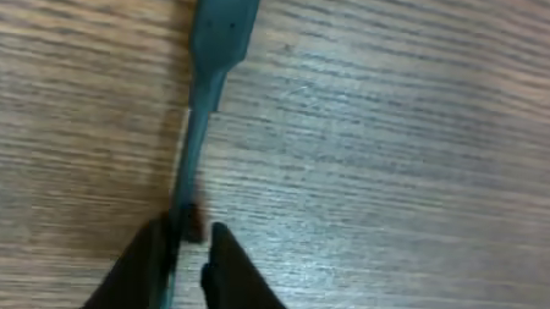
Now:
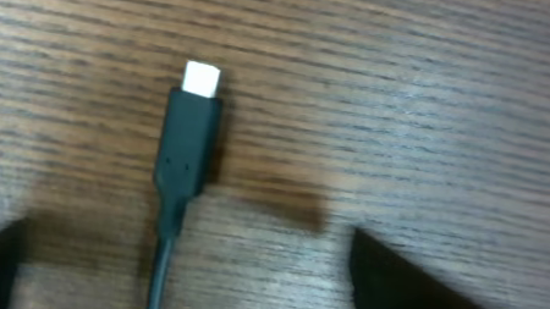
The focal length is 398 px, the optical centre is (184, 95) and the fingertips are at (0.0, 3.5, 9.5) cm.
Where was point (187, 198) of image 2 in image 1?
[231, 62]
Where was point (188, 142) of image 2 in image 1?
out of view
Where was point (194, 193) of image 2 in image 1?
[240, 55]
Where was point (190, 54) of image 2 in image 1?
out of view
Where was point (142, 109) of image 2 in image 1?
out of view
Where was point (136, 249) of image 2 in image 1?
[159, 136]
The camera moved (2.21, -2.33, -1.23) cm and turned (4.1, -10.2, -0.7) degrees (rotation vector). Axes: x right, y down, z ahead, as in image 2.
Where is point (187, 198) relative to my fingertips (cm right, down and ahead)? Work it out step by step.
Match in image 1: (231, 62)
Lens distortion: small
Corrected for the turn = (231, 62) rotated by (-4.1, 10.2, 0.7) degrees = (305, 91)
Shift in x = 305 - 187 = 118 px
Pixels from centre = 305 - 184 = 121 px
Depth = (focal length * move right - pixels from centre * move ahead) / shift = (398 * 2.21 - 121 * (-1.23)) / 118 = (879.58 - (-148.83)) / 118 = 1028.41 / 118 = 8.7 cm
Right of the camera = (x - centre x) * depth / focal length = (187 - 184) * 8.7 / 398 = 0.1 cm
Down from the camera = (y - centre y) * depth / focal length = (198 - 95) * 8.7 / 398 = 2.3 cm
Offset = (right, down, depth) - fingertips = (0.1, 2.3, 8.7) - (0.0, 3.5, 9.5) = (0.1, -1.2, -0.8) cm
Between the fingers? maybe
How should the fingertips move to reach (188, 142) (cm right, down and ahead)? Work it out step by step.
Match in image 1: out of view, so can't triangulate
Depth ~ 8.8 cm
Right of the camera = (x - centre x) * depth / focal length = (188 - 184) * 8.8 / 398 = 0.1 cm
Down from the camera = (y - centre y) * depth / focal length = (142 - 95) * 8.8 / 398 = 1.0 cm
Offset = (right, down, depth) - fingertips = (0.1, 1.0, 8.8) - (0.0, 3.5, 9.5) = (0.1, -2.5, -0.7) cm
Between the fingers? no
